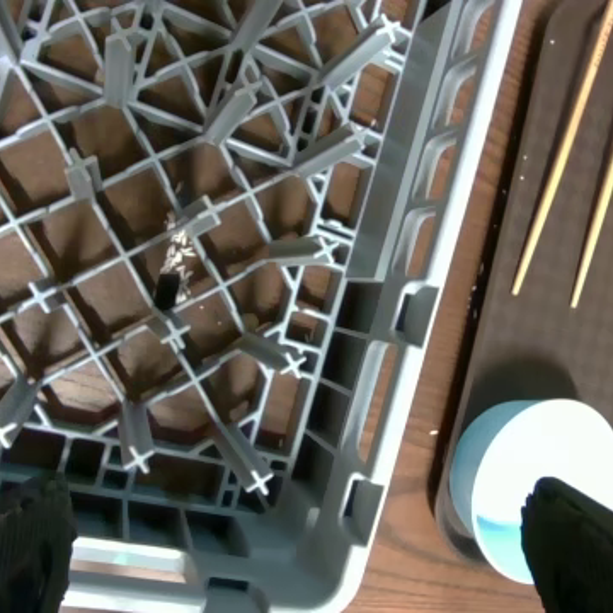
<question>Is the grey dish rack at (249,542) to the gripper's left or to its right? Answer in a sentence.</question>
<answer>Relative to my fingers, the grey dish rack at (249,542) is on my left.</answer>
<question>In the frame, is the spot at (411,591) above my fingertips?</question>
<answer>No.</answer>
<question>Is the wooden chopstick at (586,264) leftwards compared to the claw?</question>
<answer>No</answer>
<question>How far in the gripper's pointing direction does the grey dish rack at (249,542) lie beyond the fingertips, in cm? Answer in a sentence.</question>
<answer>Along where the gripper points, the separation between its tips and the grey dish rack at (249,542) is 13.5 centimeters.</answer>
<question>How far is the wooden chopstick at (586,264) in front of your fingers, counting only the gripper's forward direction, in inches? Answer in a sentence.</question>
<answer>Along the tool axis, the wooden chopstick at (586,264) sits beyond the tool tip by 12.1 inches.</answer>
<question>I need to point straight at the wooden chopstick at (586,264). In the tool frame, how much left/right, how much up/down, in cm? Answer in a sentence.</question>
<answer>It's 21.0 centimeters to the right and 7.8 centimeters down in the gripper's frame.</answer>
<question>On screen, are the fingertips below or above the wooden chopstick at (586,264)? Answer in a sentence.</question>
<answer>The fingertips appear below the wooden chopstick at (586,264) in the shot.</answer>
